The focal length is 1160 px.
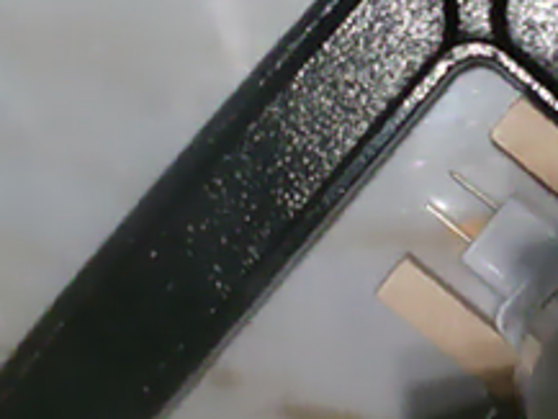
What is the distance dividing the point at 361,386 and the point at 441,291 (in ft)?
0.127

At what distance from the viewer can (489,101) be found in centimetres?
33.5

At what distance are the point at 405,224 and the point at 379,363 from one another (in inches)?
1.68

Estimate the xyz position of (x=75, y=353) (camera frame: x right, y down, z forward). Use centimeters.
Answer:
(-5.8, 4.1, 35.3)

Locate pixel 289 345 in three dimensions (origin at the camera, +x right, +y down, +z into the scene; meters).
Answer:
(0.003, 0.041, 0.355)

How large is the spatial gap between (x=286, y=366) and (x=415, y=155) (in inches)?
2.93

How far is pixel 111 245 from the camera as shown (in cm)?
35.2

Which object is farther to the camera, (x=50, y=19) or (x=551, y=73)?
(x=50, y=19)

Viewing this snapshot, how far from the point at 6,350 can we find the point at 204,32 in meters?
0.112

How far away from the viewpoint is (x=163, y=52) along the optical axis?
1.162 ft

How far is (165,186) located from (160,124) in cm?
2.0

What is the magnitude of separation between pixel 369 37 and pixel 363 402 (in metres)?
0.110

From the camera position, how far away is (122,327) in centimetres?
35.1

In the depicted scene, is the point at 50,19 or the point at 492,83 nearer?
the point at 492,83

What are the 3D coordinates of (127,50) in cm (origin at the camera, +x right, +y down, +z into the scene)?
(-4.5, -4.8, 35.5)

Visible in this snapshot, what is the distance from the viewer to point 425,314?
342 mm

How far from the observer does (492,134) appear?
334mm

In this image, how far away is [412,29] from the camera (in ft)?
1.103

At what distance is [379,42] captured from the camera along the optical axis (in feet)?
1.104

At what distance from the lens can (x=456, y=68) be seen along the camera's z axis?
335 mm

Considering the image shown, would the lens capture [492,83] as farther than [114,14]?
No
